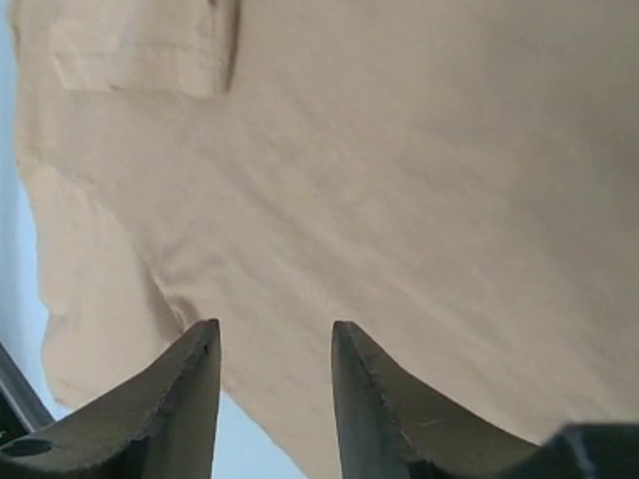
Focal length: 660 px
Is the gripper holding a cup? No, it isn't.
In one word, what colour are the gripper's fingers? Black
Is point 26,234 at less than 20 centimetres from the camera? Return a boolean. False
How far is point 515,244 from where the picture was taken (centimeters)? About 23.3 centimetres.
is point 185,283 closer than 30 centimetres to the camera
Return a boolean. False
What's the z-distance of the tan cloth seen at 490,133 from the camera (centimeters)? About 23.1 centimetres.
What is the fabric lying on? The fabric is lying on a light blue surface.
